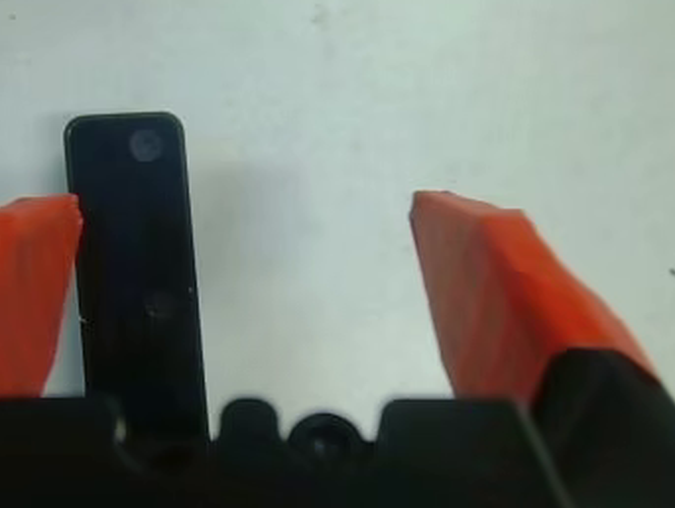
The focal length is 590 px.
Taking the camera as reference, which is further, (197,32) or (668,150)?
(668,150)

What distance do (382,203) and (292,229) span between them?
0.025 metres

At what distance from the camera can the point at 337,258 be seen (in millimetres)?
157

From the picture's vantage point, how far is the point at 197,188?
0.148 metres

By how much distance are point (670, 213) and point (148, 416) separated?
0.493 ft

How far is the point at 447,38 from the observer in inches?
6.42

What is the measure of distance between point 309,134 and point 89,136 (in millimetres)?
56

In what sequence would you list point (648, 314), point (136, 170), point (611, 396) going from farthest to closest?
point (648, 314), point (136, 170), point (611, 396)

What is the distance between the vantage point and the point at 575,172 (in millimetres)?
172

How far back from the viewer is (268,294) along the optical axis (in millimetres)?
152

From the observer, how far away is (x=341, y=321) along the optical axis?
0.516 ft

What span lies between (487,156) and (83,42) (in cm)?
10.9

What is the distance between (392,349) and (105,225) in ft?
0.266

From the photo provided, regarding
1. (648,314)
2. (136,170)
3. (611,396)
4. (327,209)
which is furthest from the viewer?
(648,314)

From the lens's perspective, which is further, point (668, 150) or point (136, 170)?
point (668, 150)

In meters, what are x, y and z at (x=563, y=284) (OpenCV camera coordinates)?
(0.033, 0.005, 0.094)

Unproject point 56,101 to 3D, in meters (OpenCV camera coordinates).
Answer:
(-0.070, -0.038, 0.139)

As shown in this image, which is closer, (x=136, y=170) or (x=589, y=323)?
(x=589, y=323)

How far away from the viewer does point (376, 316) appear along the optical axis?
159 millimetres

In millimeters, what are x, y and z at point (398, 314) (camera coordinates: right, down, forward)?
(16, 16, 161)

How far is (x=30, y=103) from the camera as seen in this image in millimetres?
137

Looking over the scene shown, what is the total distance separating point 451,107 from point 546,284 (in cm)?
8.2

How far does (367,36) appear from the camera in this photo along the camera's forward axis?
158 mm
